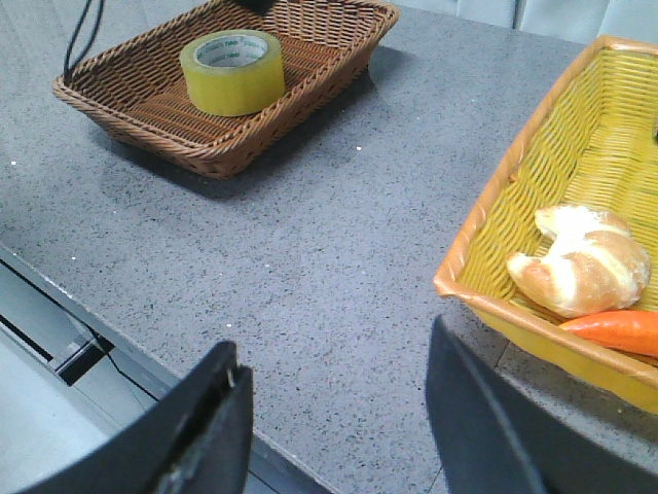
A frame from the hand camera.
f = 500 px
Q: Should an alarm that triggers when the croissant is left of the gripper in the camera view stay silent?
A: yes
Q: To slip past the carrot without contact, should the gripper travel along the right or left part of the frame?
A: left
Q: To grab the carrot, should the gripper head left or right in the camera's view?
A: right
